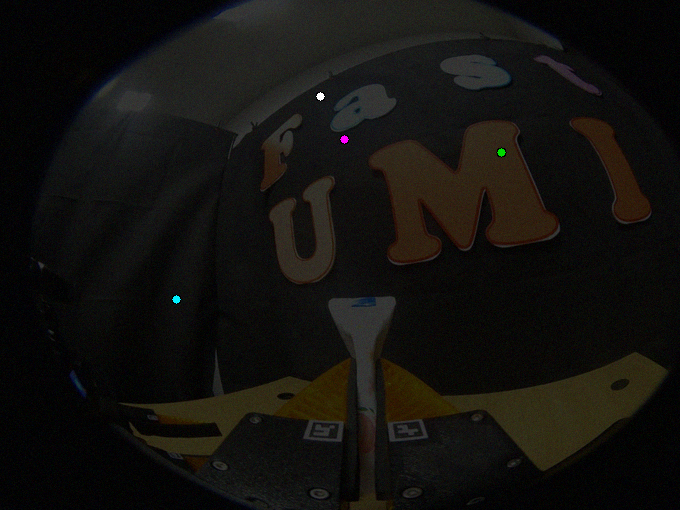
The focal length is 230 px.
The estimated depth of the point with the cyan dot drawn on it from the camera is 67.8 centimeters.
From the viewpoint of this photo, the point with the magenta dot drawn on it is 56.9 centimeters away.
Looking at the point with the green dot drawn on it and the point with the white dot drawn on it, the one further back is the point with the white dot drawn on it.
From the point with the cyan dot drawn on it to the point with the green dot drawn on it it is 107.7 centimeters.
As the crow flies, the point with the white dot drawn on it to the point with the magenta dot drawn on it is 36.1 centimeters.
